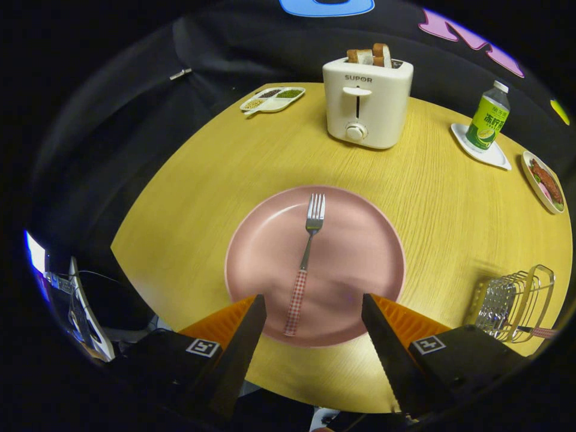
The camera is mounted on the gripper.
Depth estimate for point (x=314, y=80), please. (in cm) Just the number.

53.9

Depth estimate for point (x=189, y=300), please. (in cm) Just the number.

22.4

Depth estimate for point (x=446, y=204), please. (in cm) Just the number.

21.2

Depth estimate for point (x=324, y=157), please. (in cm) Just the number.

30.3

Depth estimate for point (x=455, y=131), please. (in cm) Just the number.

26.6

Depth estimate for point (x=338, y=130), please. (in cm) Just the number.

29.1

